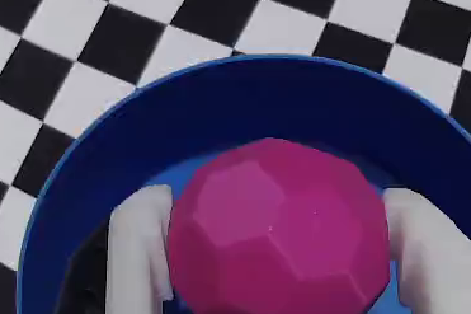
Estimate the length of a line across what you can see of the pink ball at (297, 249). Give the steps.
Physical size ~ 3.5 cm
Edges: (168, 249), (387, 249)
Size in the image = 387 - 168 = 219 px
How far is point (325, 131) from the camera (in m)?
0.17
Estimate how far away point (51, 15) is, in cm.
19.0
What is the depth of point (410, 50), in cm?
19.3
